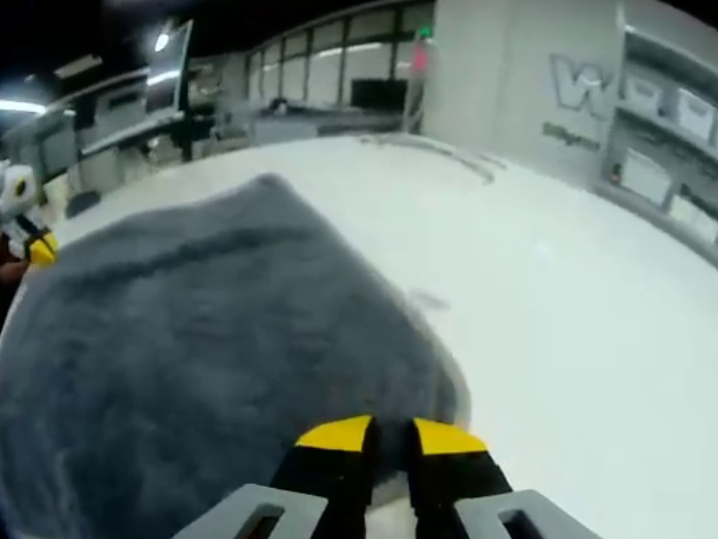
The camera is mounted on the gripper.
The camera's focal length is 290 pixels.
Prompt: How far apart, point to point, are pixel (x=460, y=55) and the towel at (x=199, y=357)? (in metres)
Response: 3.138 meters.

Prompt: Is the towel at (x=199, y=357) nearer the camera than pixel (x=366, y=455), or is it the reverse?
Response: Pixel (x=366, y=455).

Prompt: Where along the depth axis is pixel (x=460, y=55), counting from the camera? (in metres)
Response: 2.175 meters.

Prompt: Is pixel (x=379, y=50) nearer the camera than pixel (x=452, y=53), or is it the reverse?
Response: Pixel (x=452, y=53).

